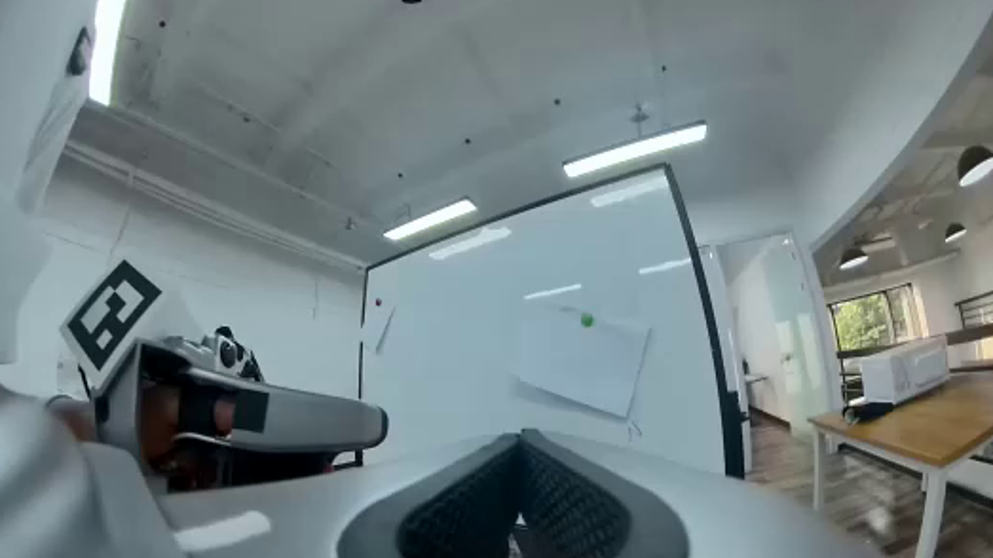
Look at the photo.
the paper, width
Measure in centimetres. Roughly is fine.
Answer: 21cm
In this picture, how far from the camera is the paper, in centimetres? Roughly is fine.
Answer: 64cm
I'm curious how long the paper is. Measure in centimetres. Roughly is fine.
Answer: 31cm
